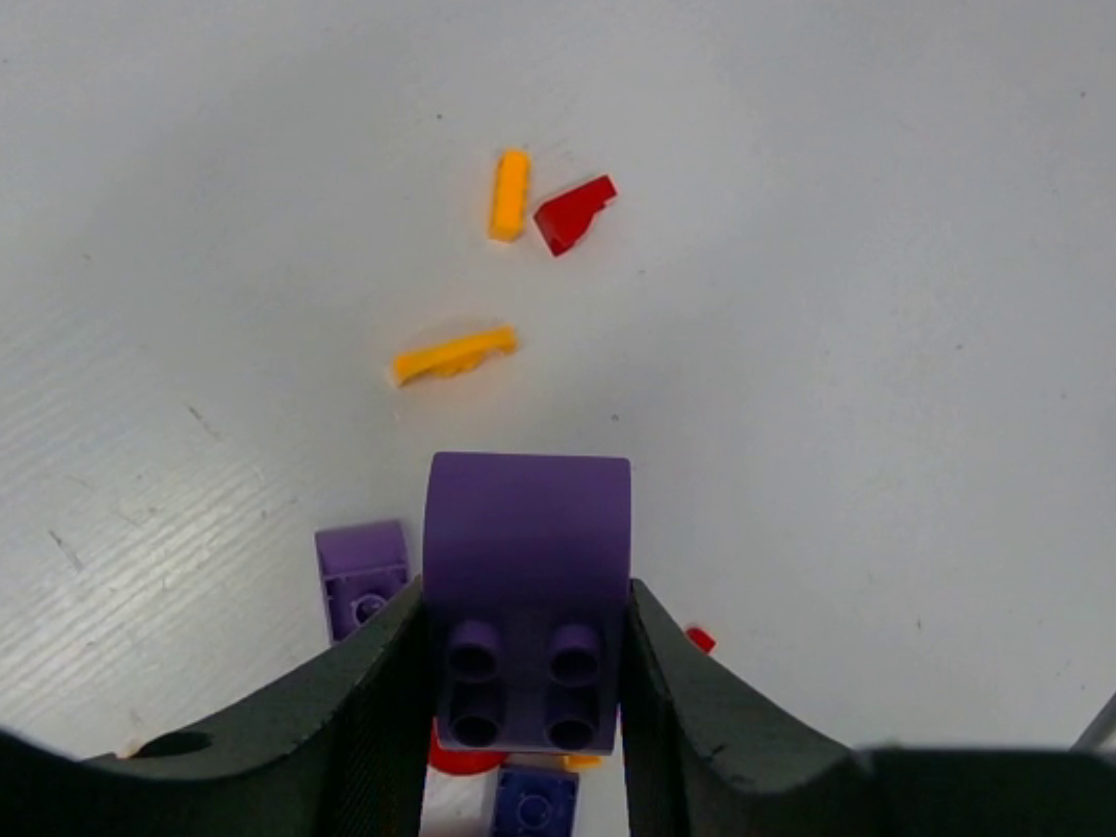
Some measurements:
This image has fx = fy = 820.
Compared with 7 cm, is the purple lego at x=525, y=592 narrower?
yes
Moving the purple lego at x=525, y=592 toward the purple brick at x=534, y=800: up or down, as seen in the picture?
down
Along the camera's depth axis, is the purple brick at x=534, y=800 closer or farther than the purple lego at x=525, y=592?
farther
